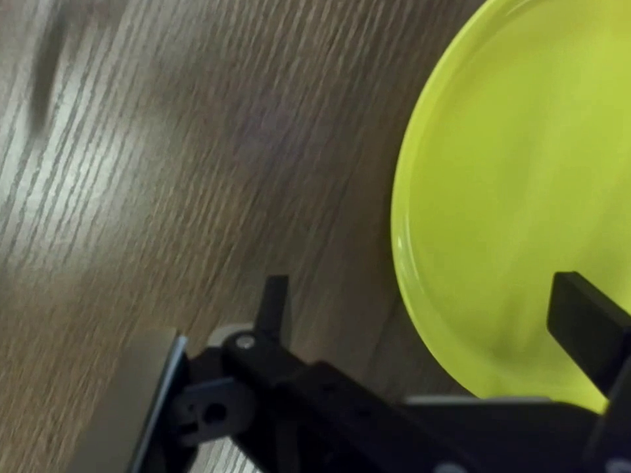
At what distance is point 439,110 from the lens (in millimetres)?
168

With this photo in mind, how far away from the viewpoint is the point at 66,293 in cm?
17.4

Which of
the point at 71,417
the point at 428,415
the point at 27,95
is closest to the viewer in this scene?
the point at 428,415

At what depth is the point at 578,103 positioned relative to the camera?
0.174 meters

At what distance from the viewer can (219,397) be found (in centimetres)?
10.6

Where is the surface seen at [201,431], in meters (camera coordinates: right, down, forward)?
(-0.025, 0.042, 0.106)

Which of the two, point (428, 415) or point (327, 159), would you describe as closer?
point (428, 415)

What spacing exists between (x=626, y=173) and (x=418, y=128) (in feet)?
0.288

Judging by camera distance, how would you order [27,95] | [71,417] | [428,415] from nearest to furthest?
[428,415]
[27,95]
[71,417]

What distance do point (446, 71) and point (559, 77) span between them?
0.045m

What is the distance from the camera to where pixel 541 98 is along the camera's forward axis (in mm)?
172

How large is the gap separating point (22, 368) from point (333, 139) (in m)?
0.138

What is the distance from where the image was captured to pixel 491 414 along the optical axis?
8.9 cm

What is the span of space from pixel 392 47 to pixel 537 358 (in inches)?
5.55

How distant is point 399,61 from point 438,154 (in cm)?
3.5

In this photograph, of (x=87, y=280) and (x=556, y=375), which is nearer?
(x=87, y=280)

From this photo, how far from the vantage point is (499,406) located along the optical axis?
3.58 inches

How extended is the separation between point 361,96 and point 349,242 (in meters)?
0.054

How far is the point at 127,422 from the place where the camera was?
0.283 ft

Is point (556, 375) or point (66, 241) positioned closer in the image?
point (66, 241)

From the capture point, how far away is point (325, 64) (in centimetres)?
16.5

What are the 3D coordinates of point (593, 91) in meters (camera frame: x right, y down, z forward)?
(0.102, -0.053, 0.173)

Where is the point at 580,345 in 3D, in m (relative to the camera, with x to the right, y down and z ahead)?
(0.078, 0.032, 0.138)
